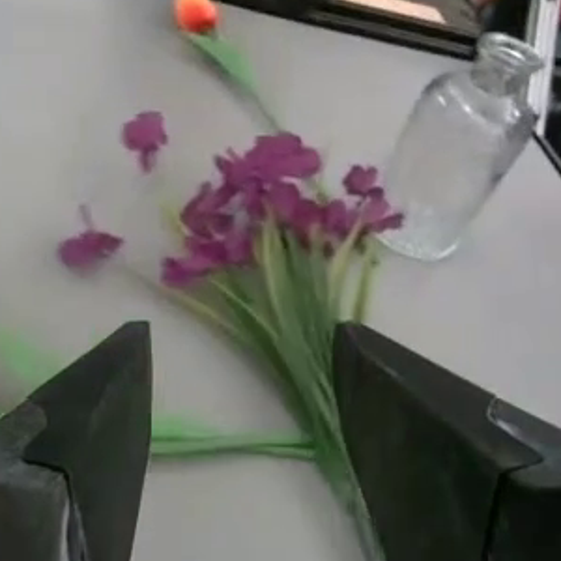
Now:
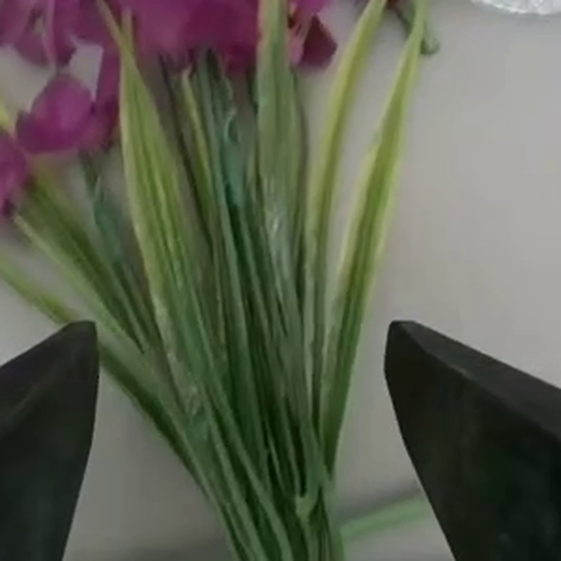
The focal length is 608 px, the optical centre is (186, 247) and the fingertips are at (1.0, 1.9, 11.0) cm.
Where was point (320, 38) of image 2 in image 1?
[328, 247]
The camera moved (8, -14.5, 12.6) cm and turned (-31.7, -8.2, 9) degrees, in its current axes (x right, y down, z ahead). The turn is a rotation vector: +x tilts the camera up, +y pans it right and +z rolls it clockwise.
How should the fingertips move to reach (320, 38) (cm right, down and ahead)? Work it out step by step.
In image 1: (328, 247)
Lens distortion: small
Corrected for the turn = (328, 247) rotated by (31.7, 8.2, -9) degrees = (430, -177)
Parallax in y = -177 - 38 = -215 px
Pixels from centre = -177 - 247 = -424 px
Depth = (focal length * move down - pixels from centre * move ahead) / parallax = (608 * (-14.5) - (-424) * 12.6) / (-215) = (-8816 - (-5342.4)) / (-215) = -3473.6 / (-215) = 16.2 cm
Right of the camera = (x - centre x) * depth / focal length = (320 - 186) * 16.2 / 608 = 3.6 cm
Down from the camera = (y - centre y) * depth / focal length = (38 - 247) * 16.2 / 608 = -5.6 cm
Offset = (right, down, depth) - fingertips = (3.6, -5.6, 16.2) - (1.0, 1.9, 11.0) = (2.6, -7.5, 5.2) cm
Between the fingers? no
